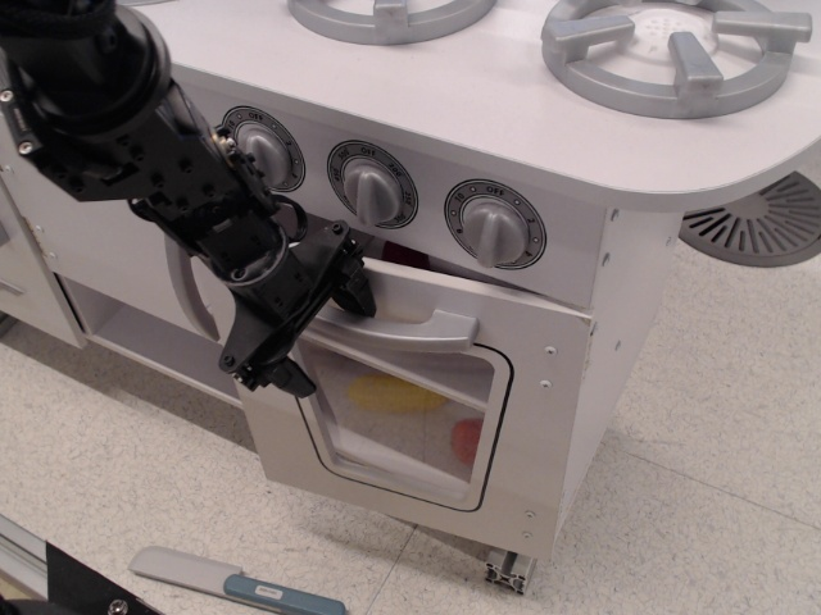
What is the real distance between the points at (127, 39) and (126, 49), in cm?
0.4
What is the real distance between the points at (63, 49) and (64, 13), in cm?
1.0
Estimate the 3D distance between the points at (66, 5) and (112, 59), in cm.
2.7
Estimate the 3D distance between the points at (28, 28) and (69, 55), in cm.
1.2
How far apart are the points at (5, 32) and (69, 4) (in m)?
0.019
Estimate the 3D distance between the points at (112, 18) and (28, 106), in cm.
3.8
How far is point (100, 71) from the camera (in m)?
0.240
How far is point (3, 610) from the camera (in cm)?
25.4
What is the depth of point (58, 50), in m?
0.217
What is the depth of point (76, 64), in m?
0.226
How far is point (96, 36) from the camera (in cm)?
23.6
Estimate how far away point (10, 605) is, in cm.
25.5
